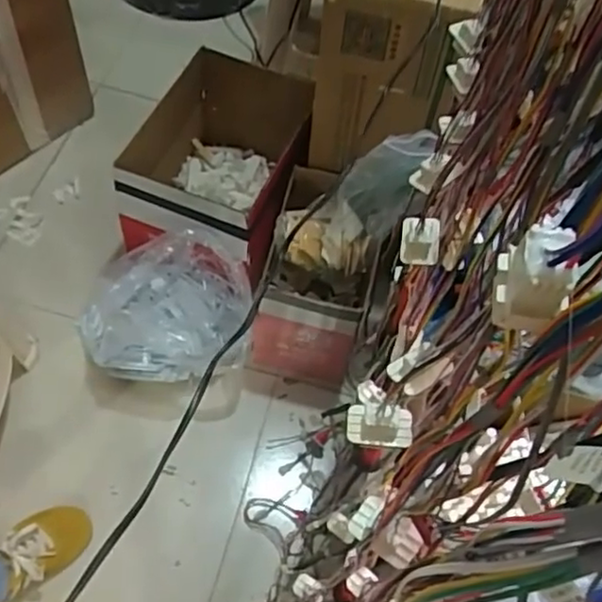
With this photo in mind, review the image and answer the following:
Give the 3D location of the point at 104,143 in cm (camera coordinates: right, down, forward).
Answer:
(-44.4, -35.3, 151.8)

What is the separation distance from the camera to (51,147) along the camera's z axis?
4.966 feet

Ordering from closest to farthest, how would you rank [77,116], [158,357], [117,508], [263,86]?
[117,508]
[158,357]
[263,86]
[77,116]

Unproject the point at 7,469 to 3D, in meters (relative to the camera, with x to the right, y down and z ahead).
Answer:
(-0.496, 0.284, 1.107)

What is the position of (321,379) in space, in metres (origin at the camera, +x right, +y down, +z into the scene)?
(0.037, 0.147, 1.233)

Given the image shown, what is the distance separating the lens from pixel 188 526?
1073 mm

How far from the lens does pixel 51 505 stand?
1.05 m

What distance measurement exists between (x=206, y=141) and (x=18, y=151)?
1.293 ft

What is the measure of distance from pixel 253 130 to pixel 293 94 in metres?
0.13

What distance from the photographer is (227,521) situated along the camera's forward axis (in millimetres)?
1086

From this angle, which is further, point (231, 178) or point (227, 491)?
point (231, 178)

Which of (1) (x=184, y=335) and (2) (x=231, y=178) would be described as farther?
(2) (x=231, y=178)

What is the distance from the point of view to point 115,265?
112.3cm

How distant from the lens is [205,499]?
3.598 feet

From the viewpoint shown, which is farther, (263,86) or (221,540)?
(263,86)

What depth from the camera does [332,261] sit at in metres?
1.14

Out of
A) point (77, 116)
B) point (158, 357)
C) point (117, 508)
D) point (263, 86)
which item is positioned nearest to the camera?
point (117, 508)

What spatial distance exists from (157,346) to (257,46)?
3.334 feet

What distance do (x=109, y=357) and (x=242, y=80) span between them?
63.9cm

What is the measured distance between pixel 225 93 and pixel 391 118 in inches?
16.68

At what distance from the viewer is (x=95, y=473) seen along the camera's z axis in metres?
1.09

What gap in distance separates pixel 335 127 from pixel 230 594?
0.79 metres

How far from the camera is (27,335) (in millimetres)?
1210
